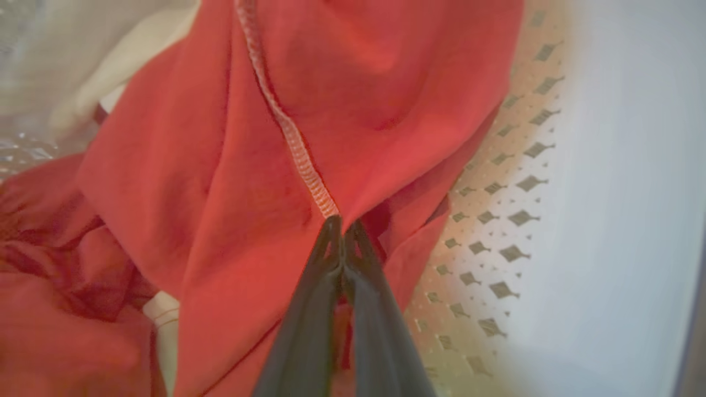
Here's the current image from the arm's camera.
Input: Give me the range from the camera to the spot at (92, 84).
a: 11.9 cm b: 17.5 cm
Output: a
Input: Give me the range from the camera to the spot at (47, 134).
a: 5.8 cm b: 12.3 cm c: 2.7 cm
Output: b
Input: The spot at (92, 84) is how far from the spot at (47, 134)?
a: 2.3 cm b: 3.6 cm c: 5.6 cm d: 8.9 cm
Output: b
